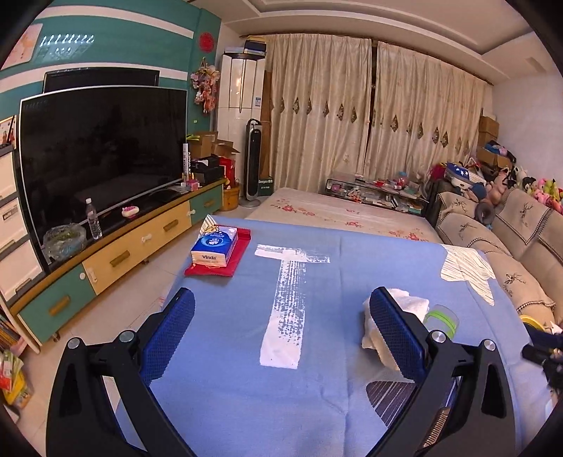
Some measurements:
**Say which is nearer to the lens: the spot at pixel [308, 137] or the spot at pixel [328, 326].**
The spot at pixel [328, 326].

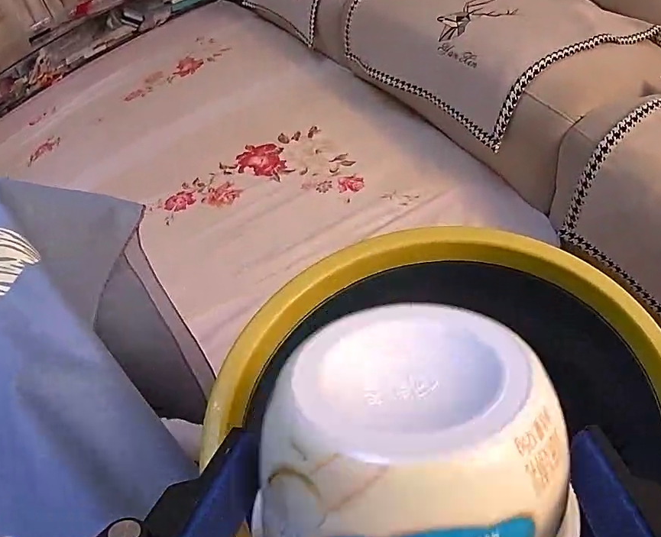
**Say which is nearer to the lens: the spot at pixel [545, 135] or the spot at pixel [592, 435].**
The spot at pixel [592, 435].

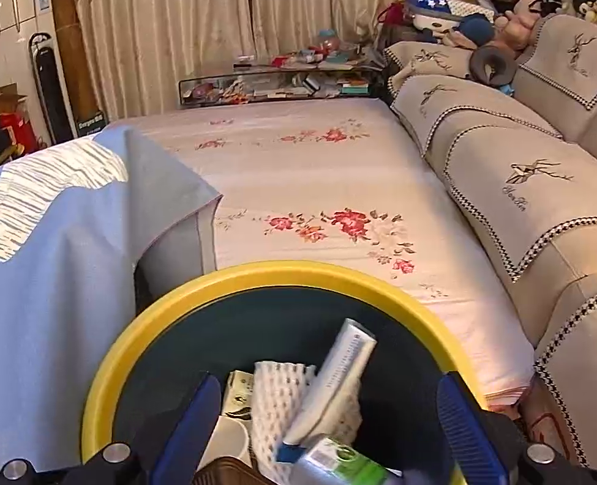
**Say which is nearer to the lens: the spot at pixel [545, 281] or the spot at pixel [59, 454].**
The spot at pixel [59, 454].

